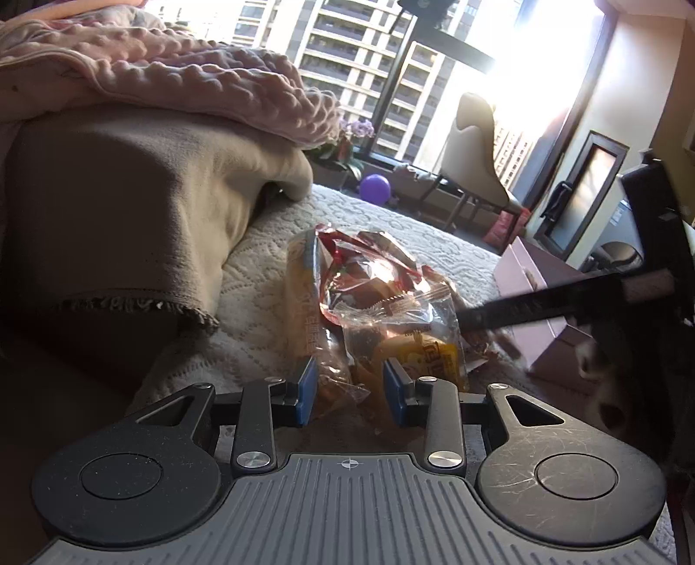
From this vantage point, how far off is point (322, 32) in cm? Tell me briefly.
Somewhere near 177.7 cm.
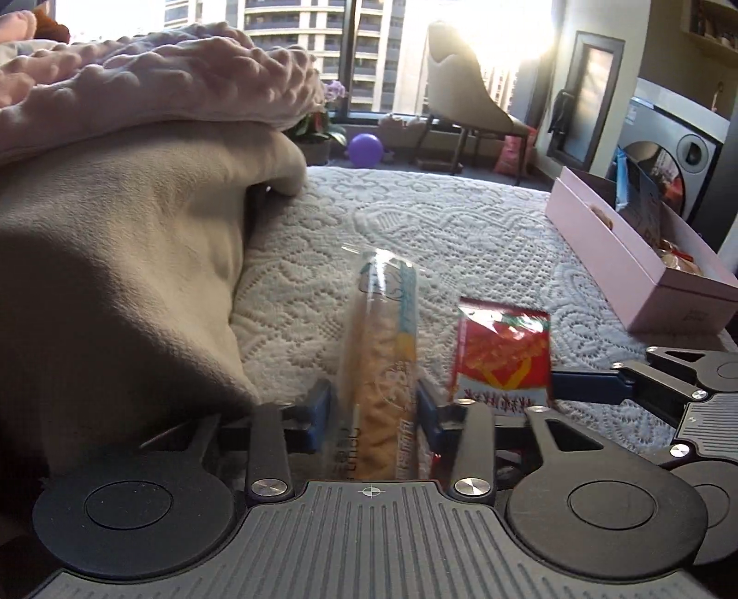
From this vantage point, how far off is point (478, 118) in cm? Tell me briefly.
Somewhere near 141.9 cm.
